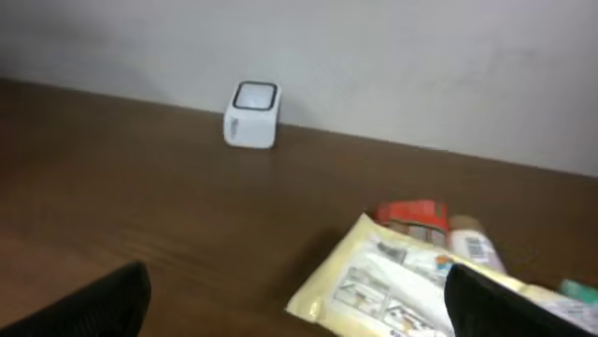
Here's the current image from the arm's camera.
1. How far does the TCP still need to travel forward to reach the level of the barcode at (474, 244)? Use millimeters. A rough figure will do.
162 mm
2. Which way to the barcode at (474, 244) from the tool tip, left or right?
right
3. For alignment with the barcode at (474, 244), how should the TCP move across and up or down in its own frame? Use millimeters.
right by 170 mm, then down by 117 mm
